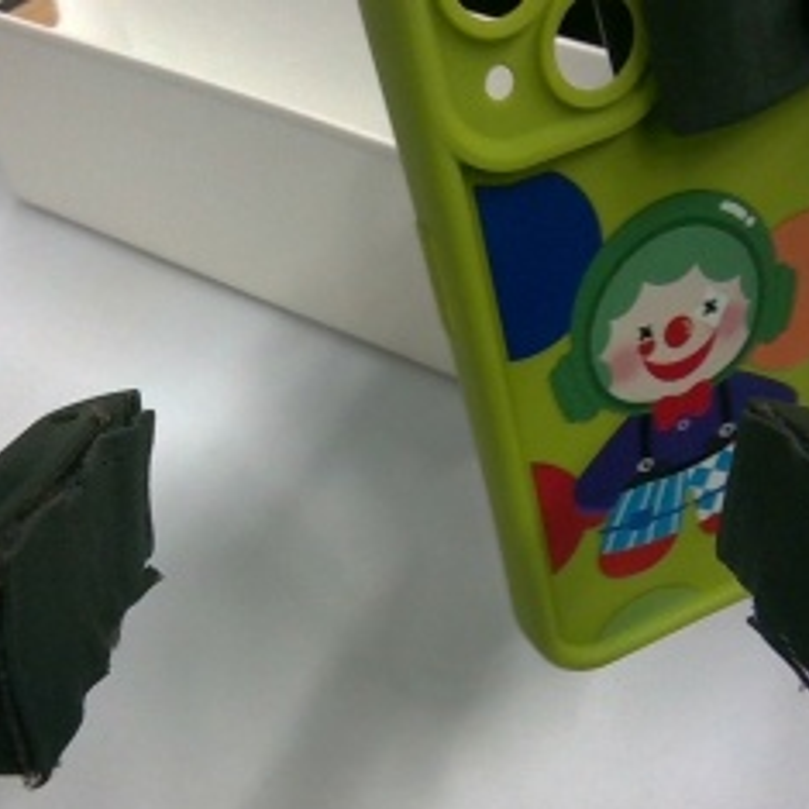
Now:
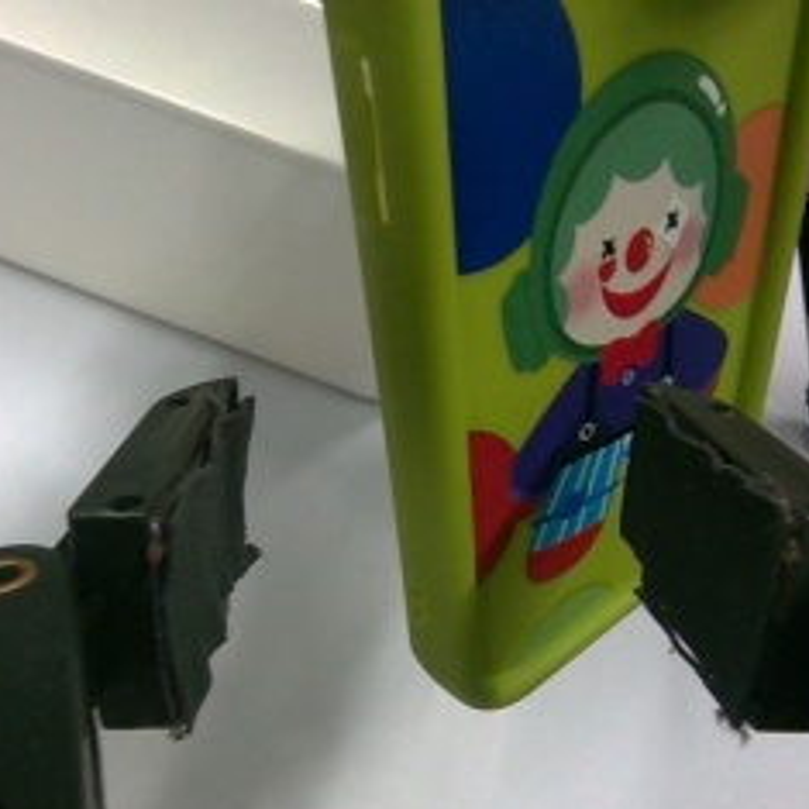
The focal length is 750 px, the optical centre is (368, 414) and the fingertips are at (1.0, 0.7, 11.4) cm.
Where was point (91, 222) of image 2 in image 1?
[260, 234]
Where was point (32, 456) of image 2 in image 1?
[179, 441]
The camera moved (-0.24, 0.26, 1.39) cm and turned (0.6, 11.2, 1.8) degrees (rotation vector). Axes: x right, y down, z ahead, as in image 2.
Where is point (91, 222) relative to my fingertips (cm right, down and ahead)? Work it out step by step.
In image 1: (260, 234)
Lens distortion: small
With the camera's turn undone = (260, 234) rotated by (-0.6, -11.2, -1.8) degrees = (99, 240)
Parallax in y = 240 − 222 = 18 px
Pixels from centre = 240 − 414 = -174 px
Depth = (focal length × move down − pixels from centre × move ahead) / parallax = (750 × 0.26 − (-174) × 1.39) / 18 = (195 − (-241.86)) / 18 = 436.86 / 18 = 24.3 cm
Right of the camera = (x − centre x) × depth / focal length = (91 − 368) × 24.3 / 750 = -9.0 cm
Down from the camera = (y − centre y) × depth / focal length = (222 − 414) × 24.3 / 750 = -6.2 cm
Offset = (right, down, depth) − fingertips = (-9.0, -6.2, 24.3) − (1.0, 0.7, 11.4) = (-10.0, -6.9, 12.9) cm
Between the fingers? no
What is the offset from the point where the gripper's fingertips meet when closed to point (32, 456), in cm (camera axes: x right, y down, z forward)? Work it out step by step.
In image 1: (179, 441)
Lens distortion: too large to triangulate
Depth by eye ≈ 23.5 cm
Right of the camera = (x − centre x) × depth / focal length = (32 − 368) × 23.5 / 750 = -10.5 cm
Down from the camera = (y − centre y) × depth / focal length = (456 − 414) × 23.5 / 750 = 1.3 cm
Offset = (right, down, depth) − fingertips = (-10.5, 1.3, 23.5) − (1.0, 0.7, 11.4) = (-11.5, 0.6, 12.1) cm
Between the fingers? no
